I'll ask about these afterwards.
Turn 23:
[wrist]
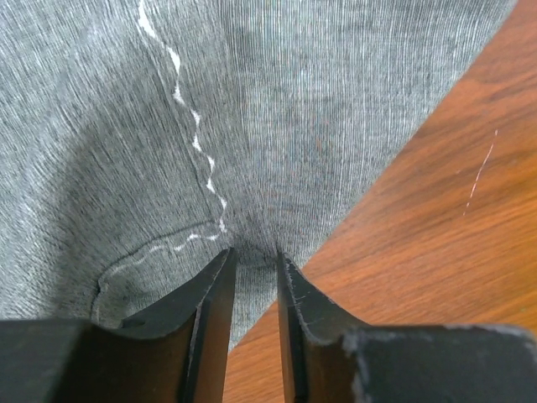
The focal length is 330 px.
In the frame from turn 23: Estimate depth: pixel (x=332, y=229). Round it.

0.16 meters

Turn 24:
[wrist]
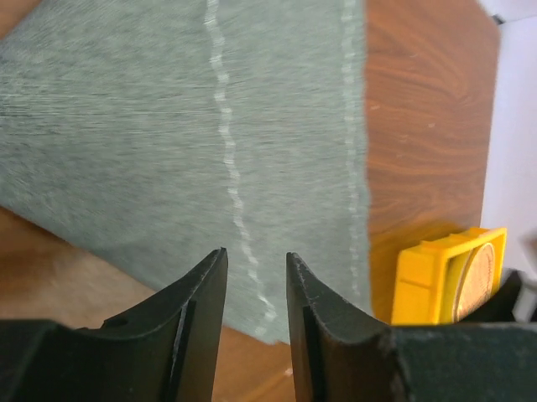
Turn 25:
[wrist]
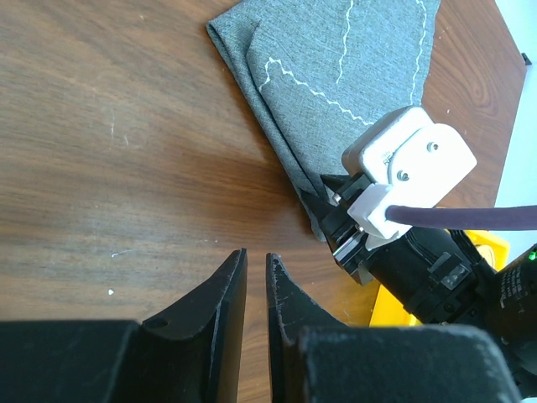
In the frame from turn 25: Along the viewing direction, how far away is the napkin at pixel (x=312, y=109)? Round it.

0.31 meters

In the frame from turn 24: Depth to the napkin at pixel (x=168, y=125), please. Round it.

0.19 meters

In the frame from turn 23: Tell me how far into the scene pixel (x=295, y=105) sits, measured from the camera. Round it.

0.14 meters

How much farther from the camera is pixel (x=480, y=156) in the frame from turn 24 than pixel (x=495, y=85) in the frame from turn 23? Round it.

0.53 meters

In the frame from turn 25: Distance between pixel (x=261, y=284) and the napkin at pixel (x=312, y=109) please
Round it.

0.17 meters

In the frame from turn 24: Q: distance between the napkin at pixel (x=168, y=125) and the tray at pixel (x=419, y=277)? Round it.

0.36 meters

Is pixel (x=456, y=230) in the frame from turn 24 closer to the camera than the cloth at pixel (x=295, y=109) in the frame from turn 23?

no

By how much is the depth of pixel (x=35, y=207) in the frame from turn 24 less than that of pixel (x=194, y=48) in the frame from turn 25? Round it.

0.08 meters

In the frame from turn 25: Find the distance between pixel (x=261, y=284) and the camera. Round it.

0.31 meters

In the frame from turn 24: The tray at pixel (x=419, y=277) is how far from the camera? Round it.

0.41 meters

